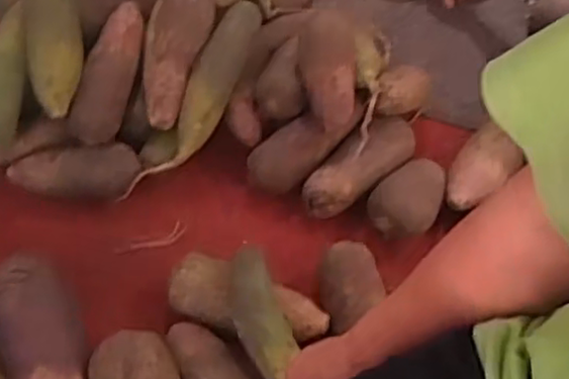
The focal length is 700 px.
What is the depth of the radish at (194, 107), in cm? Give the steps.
Endpoints: (253, 2), (165, 171)
Physical size ≈ 22.6 cm
Apparent size = √((253 - 165)² + (171 - 2)²) = 191 px
Depth = focal length · physical size / apparent size = 700 · 22.6 / 191 = 82.8 cm
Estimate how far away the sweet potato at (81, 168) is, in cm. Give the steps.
Endpoints: (7, 179), (141, 170)
Physical size ≈ 16.0 cm
Apparent size = √((141 - 7)² + (179 - 170)²) = 134 px
Depth = focal length · physical size / apparent size = 700 · 16.0 / 134 = 83.6 cm
